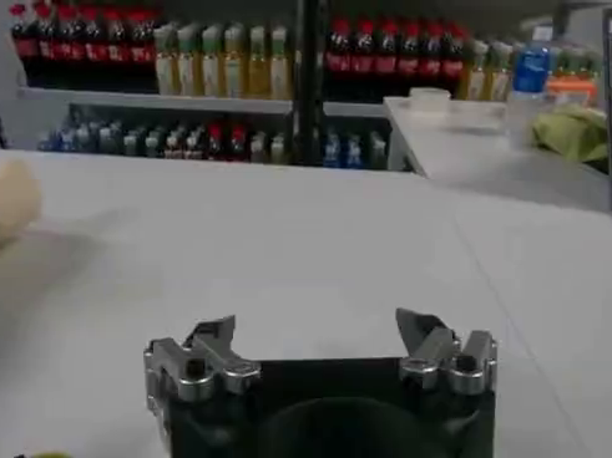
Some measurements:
the depth at pixel (470, 200)?
(A) 56.7 cm
(B) 107.3 cm

A

What's the distance from my viewpoint to pixel (348, 173)?
(A) 239.1 cm
(B) 122.7 cm
(C) 63.0 cm
(D) 465.9 cm

C

In this picture, how far from the camera is pixel (14, 309)?
(A) 18.6 cm
(B) 33.4 cm
(C) 5.7 cm
(D) 10.3 cm

B

What's the range from the camera to pixel (219, 74)?
(A) 37.6 cm
(B) 130.1 cm
(C) 242.0 cm
(D) 70.0 cm

B

Tell me the distance from the viewpoint to pixel (239, 351).
(A) 55.8 cm
(B) 101.4 cm
(C) 30.7 cm

C

